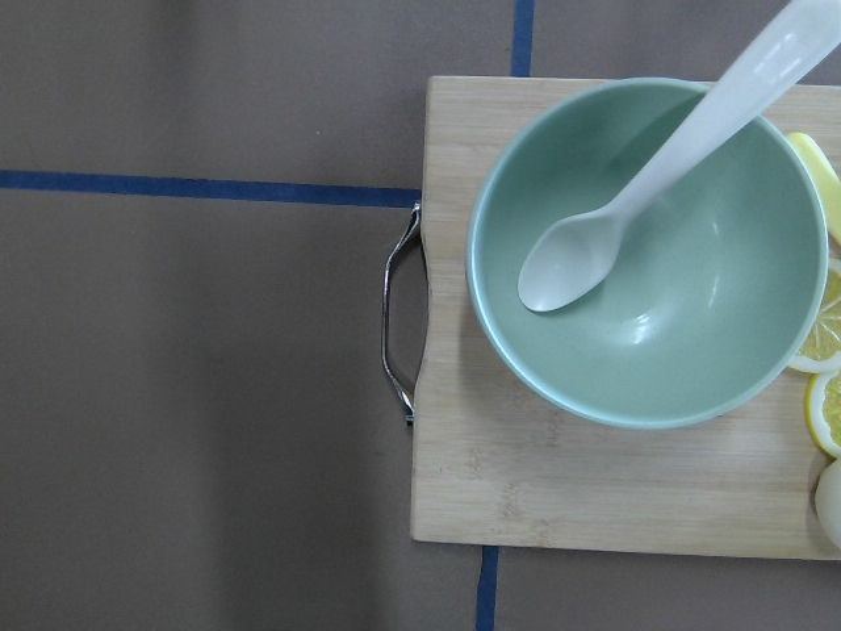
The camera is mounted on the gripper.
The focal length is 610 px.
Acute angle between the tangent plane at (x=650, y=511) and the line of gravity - 89 deg
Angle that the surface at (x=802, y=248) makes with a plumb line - 28 deg
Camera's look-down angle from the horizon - 86 deg
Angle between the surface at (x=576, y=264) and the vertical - 67 deg
